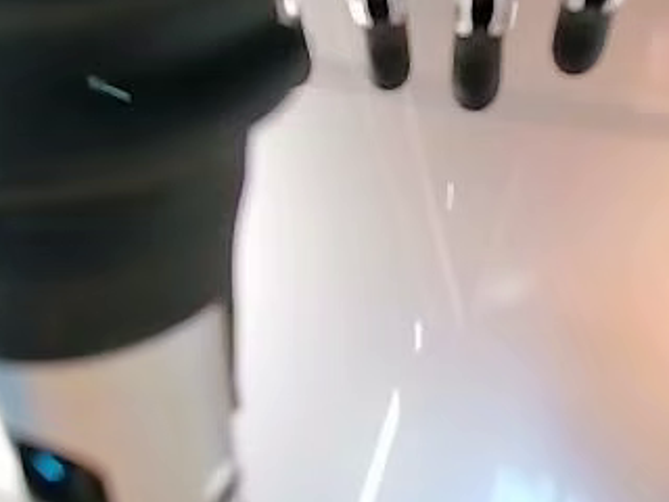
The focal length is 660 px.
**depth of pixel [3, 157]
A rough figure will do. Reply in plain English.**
The scene depth at pixel [3, 157] is 5 cm.

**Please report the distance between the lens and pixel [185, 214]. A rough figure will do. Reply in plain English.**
From where the picture was taken, pixel [185, 214] is about 6 cm away.

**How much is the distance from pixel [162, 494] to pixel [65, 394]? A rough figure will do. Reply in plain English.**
Going straight from pixel [162, 494] to pixel [65, 394] covers 2 cm.

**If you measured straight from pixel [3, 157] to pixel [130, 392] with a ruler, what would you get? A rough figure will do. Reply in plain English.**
distance from pixel [3, 157] to pixel [130, 392] is roughly 3 cm

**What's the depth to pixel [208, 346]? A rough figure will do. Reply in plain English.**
Seen from the camera, pixel [208, 346] lies at a depth of 8 cm.

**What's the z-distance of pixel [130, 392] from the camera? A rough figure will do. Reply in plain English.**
Pixel [130, 392] has a depth from the camera of 7 cm.

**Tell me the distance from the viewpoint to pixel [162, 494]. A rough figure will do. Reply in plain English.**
The image puts pixel [162, 494] at a depth of 8 cm.

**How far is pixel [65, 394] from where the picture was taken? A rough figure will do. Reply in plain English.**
The depth of pixel [65, 394] is 7 cm.

